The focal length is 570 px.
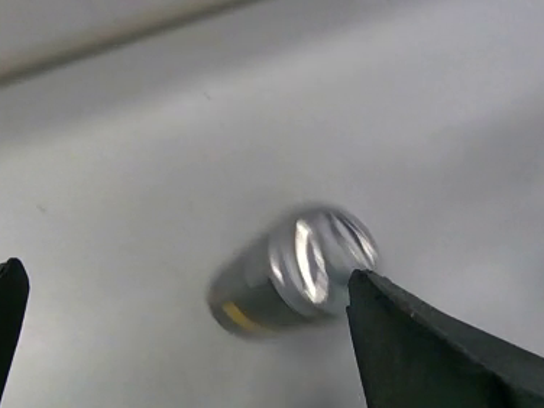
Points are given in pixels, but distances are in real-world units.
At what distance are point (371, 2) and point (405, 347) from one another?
44.0cm

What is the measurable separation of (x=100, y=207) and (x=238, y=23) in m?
0.19

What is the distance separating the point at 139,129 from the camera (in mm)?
413

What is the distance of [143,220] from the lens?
39.3 centimetres

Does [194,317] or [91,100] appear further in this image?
[91,100]

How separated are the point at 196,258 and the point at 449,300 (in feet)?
0.63

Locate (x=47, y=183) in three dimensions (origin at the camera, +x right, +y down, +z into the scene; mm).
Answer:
(-158, -15, 383)

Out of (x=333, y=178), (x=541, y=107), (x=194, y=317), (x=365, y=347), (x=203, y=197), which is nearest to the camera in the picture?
(x=365, y=347)

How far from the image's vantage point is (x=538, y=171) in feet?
1.60

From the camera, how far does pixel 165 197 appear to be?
0.40 metres

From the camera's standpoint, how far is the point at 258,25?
1.524ft

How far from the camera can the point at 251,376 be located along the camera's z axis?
0.38 metres

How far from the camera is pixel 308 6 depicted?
0.48 metres

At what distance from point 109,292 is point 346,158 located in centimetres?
20.6

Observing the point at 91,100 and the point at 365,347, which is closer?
the point at 365,347

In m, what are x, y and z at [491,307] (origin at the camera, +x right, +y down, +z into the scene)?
(0.162, 0.077, 0.441)

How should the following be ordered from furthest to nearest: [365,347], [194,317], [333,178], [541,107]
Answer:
[541,107] → [333,178] → [194,317] → [365,347]

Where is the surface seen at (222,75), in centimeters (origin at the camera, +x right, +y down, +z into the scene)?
(-4.0, -10.0, 44.3)

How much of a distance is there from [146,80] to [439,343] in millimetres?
370

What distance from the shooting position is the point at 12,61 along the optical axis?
338mm

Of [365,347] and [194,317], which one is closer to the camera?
[365,347]

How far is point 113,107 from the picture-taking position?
0.41 meters

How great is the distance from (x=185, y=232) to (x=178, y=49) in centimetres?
14.7
